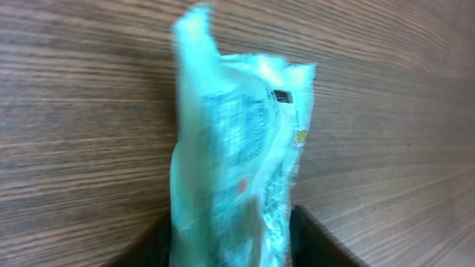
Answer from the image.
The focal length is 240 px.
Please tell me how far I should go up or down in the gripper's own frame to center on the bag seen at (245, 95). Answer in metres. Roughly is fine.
Up 0.04 metres
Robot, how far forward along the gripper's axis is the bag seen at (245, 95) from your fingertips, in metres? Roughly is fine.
0.02 metres
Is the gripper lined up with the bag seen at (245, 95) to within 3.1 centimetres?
Nope
